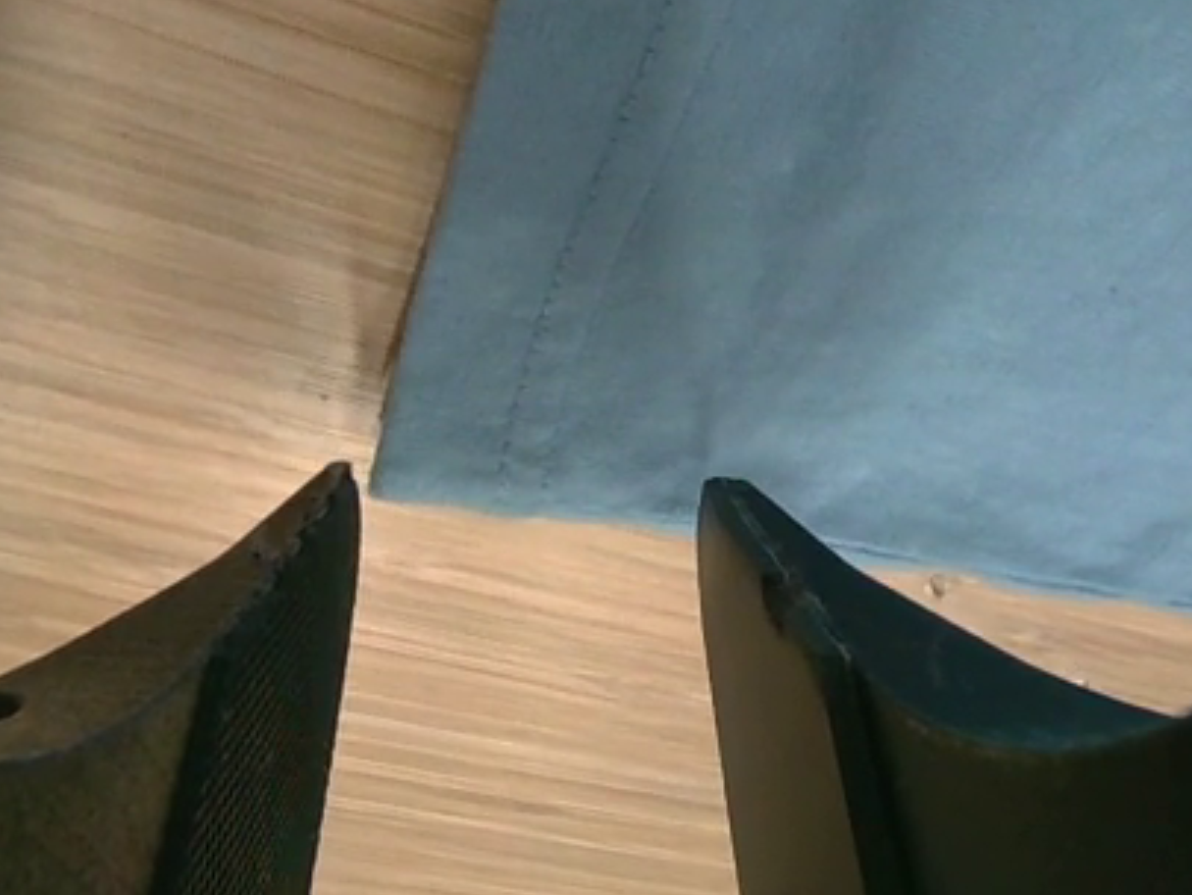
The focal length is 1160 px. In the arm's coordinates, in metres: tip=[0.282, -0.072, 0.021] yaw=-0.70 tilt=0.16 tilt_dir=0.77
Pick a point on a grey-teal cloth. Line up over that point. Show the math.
Grey-teal cloth: pixel (981, 154)
Going straight down, the gripper lands at: (535, 435)
Gap right in the picture ≈ 0.049 m
Gap up in the picture ≈ 0.045 m
Picture right, in the arm's axes = (cos(yaw), sin(yaw)) = (cos(-0.70), sin(-0.70)) = (0.765, -0.644)
Picture up, in the arm's axes = (-sin(yaw), cos(yaw)) = (0.644, 0.765)
Move = gap right × picture right + gap up × picture up = 0.049 × (0.765, -0.644) + 0.045 × (0.644, 0.765) = (0.066, 0.003) m
New position = tip + move = (0.282, -0.072) + (0.066, 0.003) = (0.348, -0.069) m
Length of the move = √(0.066² + 0.003²) = 0.066 m
Lined up already (within 0.02 m)? 0.066 ≥ 0.02, so no
